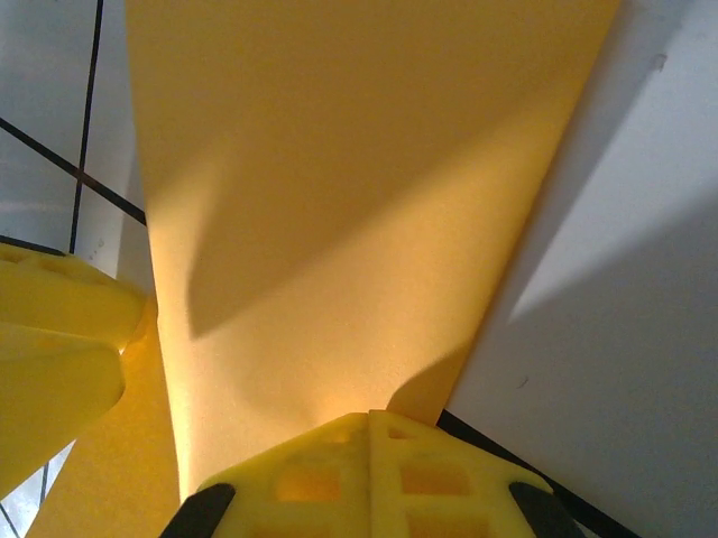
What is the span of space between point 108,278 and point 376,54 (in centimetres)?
10.9

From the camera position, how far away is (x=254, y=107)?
0.10 m

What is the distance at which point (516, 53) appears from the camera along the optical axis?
69 mm

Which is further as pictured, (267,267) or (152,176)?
(152,176)

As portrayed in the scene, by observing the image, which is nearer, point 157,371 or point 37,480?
point 157,371

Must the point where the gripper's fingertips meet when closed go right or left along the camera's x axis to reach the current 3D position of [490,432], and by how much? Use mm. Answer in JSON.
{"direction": "right", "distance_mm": 22}

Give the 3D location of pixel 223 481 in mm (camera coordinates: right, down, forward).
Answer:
(-20, 31, 65)

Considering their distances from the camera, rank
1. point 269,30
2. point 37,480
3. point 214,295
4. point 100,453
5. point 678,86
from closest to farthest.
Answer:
point 678,86 → point 269,30 → point 214,295 → point 100,453 → point 37,480

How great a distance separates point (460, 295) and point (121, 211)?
120 mm

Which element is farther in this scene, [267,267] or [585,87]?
[267,267]

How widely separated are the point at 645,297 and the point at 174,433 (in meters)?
0.13

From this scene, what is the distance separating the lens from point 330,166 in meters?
0.09

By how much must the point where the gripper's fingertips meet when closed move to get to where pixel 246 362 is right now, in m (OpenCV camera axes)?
(-0.031, -0.012, 0.021)

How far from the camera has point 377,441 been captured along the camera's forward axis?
7.6 centimetres

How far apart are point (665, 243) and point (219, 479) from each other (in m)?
0.07

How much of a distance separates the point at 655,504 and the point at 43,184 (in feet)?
0.72

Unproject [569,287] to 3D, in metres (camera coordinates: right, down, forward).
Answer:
(0.034, 0.002, 0.071)

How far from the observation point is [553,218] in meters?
0.07

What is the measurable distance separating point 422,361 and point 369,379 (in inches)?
0.52

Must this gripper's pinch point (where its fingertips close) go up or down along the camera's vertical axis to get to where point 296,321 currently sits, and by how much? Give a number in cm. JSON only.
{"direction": "up", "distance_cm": 2.4}

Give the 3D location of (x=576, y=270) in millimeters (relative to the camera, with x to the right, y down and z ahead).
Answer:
(35, 0, 70)

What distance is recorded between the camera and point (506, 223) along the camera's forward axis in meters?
0.07

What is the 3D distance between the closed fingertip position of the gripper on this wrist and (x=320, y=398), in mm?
15

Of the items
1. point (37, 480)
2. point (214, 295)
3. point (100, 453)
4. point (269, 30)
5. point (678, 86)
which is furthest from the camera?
point (37, 480)

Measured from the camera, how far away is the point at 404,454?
0.234 ft

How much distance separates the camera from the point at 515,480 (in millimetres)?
63

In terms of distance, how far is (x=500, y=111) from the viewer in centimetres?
7.2
